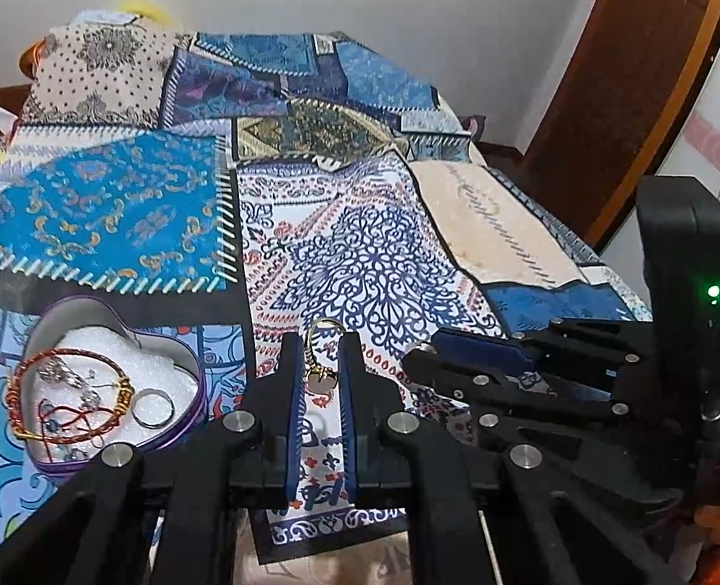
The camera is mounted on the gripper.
Let me know the depth of the gold earring located at [319, 372].
Options: 193 mm | 311 mm
=> 193 mm
Range to the point at [483, 473]?
Options: 72 mm | 105 mm
=> 72 mm
Where along the depth axis is the point at [174, 20], counting from the camera?
Options: 1044 mm | 385 mm | 634 mm | 1718 mm
=> 1044 mm
I want to know how far the point at [633, 242] is from the camera.
Options: 2055 mm | 1095 mm
=> 1095 mm
How far is the point at [462, 37] from the gold earring located at [319, 372]?
Options: 3109 mm | 1104 mm | 1853 mm | 658 mm
=> 1853 mm
how far away is the point at [174, 20] from the point at [261, 458]
Options: 3089 mm | 1514 mm
=> 1514 mm
Which of these two is further from the camera: the point at [462, 37], the point at [478, 110]?
Options: the point at [462, 37] | the point at [478, 110]
=> the point at [478, 110]
Is it the case that the point at [261, 458] lies farther from the camera than the point at [383, 137]?
Options: No | Yes
=> No
